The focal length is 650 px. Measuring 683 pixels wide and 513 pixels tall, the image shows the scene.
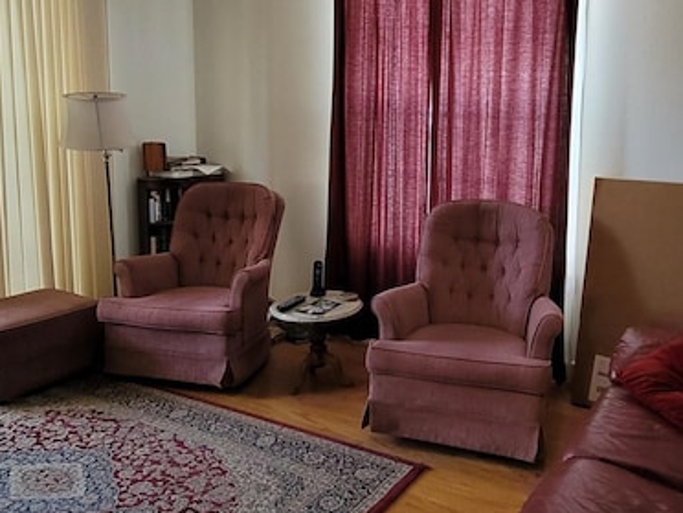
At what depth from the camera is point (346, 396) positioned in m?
3.34

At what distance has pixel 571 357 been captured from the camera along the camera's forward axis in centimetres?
349

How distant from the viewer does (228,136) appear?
451 centimetres

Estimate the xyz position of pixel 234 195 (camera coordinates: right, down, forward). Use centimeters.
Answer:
(-61, -36, 383)

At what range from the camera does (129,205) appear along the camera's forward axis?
14.2 feet

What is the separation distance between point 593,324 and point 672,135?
102 centimetres

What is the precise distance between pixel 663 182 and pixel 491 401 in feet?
4.67

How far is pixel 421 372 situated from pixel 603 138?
155 cm

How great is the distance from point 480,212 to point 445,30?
106cm

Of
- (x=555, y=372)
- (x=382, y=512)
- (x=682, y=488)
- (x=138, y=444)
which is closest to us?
(x=682, y=488)

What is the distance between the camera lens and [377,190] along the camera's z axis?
385 cm

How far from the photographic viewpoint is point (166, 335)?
3374 millimetres

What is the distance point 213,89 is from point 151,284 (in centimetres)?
155

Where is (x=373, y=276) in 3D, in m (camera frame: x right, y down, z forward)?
(0.21, 0.12, 3.99)

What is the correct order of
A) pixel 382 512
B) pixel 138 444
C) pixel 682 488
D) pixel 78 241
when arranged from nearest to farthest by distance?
pixel 682 488 → pixel 382 512 → pixel 138 444 → pixel 78 241

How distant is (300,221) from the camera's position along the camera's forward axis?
14.1 feet

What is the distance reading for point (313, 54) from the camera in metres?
4.02

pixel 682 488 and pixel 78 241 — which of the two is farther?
pixel 78 241

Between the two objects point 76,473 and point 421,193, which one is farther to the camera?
point 421,193

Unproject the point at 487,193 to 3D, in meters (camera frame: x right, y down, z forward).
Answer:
(0.81, -0.35, 3.48)

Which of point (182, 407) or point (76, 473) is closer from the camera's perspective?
point (76, 473)

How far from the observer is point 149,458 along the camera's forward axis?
278 centimetres

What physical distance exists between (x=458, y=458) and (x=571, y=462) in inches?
38.6
